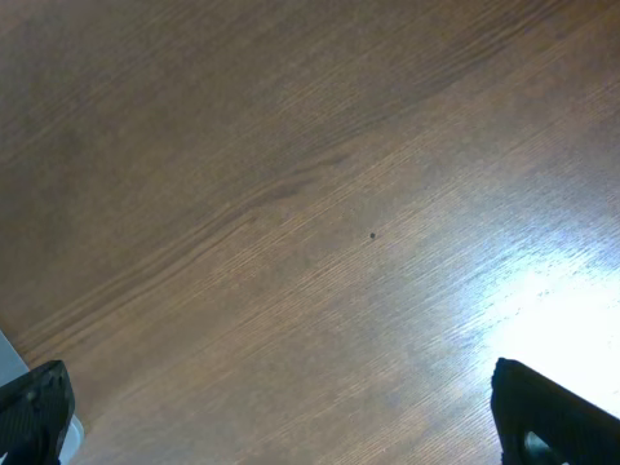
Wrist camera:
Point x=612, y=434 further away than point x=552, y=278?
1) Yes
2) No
2
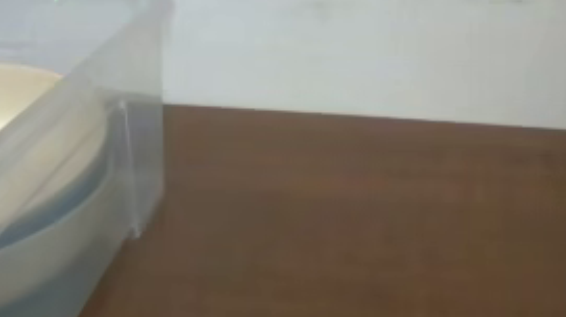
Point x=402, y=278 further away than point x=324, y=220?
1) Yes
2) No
2
